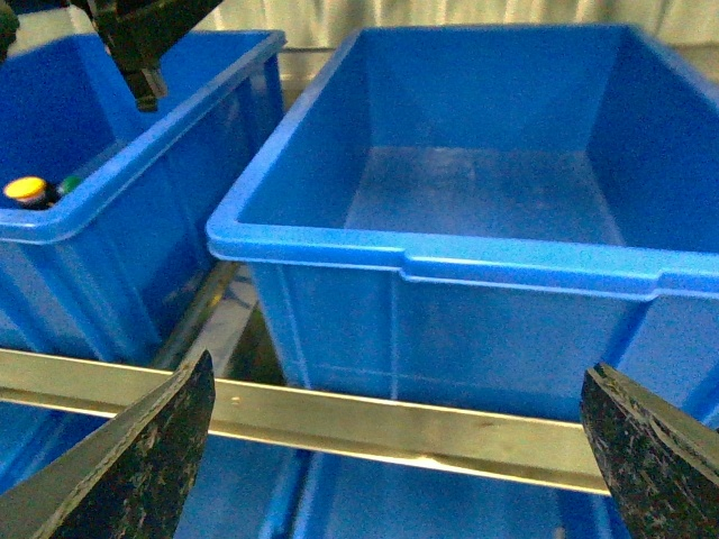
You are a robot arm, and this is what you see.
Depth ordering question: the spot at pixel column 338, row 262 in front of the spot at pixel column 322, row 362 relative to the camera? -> Yep.
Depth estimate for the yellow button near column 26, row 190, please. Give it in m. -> 0.506m.
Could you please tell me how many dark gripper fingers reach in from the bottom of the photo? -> Two gripper fingers.
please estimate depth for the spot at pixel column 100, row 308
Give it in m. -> 0.339m.
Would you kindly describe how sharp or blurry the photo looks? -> The photo looks somewhat soft and blurry, especially in the background.
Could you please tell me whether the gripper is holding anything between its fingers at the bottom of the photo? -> No, it isn't.
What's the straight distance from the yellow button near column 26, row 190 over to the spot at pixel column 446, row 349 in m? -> 0.509m.
